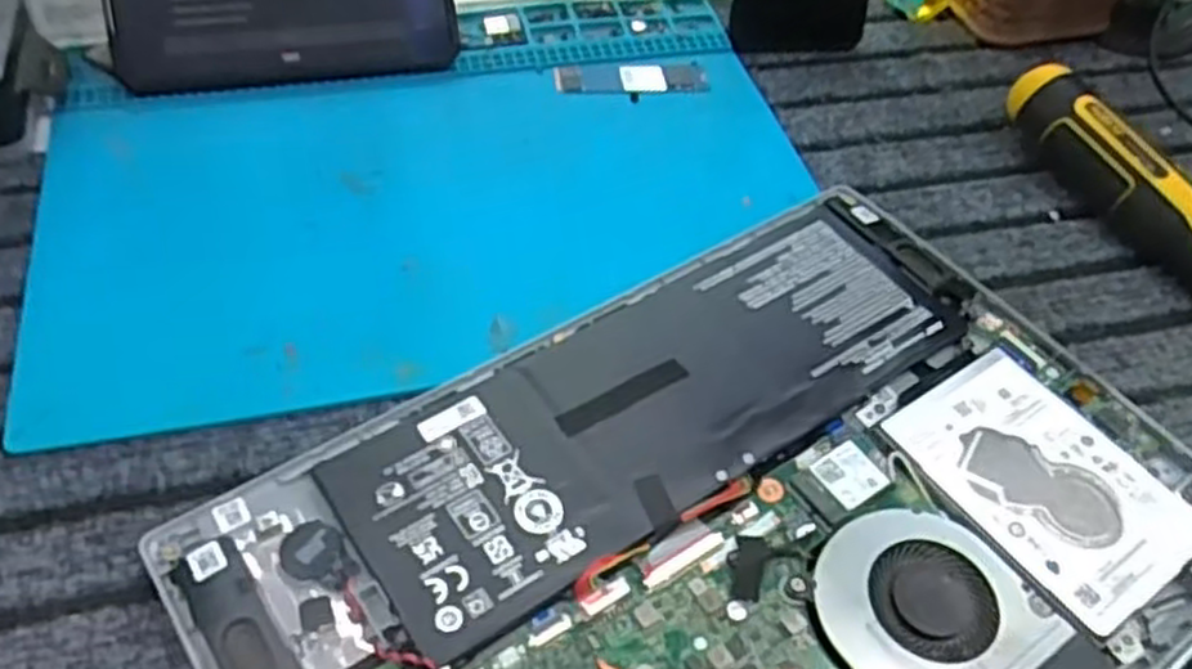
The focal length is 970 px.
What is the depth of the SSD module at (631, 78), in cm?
49.8
